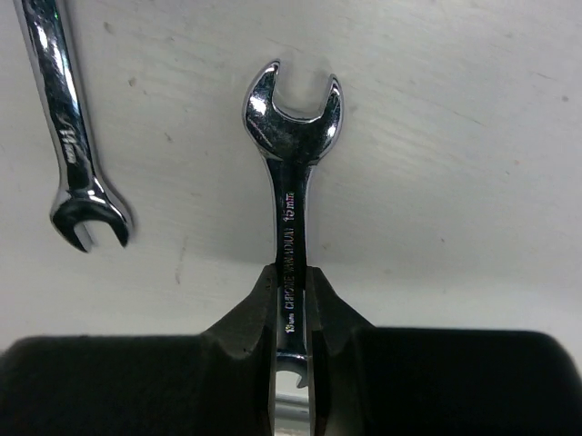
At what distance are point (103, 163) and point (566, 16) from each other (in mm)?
158

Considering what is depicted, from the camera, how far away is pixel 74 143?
0.395 ft

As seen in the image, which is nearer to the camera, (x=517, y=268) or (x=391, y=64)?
(x=391, y=64)

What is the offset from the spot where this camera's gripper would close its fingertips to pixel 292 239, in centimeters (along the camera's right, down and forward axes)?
(0.1, -1.6, -1.0)

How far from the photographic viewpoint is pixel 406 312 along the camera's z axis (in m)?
0.18

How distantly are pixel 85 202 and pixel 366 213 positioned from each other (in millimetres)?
108

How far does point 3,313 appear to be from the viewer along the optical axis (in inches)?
6.69

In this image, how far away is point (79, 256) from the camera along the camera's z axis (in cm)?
15.2

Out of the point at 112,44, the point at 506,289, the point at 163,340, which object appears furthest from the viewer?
the point at 506,289

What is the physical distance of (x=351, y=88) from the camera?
11.6 centimetres

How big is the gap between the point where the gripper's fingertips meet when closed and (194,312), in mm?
58

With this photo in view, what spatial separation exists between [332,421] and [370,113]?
9.5cm

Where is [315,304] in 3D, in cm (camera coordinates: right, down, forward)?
(0.5, 2.4, 10.0)

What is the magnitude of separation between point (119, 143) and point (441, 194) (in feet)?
0.40

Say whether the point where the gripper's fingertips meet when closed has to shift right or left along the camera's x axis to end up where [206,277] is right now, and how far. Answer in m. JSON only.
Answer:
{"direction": "left", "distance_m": 0.038}

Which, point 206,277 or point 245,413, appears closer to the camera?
point 245,413

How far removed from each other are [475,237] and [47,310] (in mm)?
200

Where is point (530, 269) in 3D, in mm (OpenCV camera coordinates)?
(109, 23, 164)

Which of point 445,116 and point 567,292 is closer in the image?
point 445,116

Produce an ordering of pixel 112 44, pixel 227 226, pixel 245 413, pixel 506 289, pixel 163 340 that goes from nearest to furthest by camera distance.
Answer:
pixel 163 340
pixel 245 413
pixel 112 44
pixel 227 226
pixel 506 289

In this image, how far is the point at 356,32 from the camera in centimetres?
10.7

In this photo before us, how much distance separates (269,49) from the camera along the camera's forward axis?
0.358 ft

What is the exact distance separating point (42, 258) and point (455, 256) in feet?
0.59

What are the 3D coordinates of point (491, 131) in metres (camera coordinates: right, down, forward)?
(0.070, -0.032, 0.126)

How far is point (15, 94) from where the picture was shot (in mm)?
114

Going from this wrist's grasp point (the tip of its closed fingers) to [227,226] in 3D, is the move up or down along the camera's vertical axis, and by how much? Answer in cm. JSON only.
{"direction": "up", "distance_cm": 2.1}

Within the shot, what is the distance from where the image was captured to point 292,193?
0.427 feet
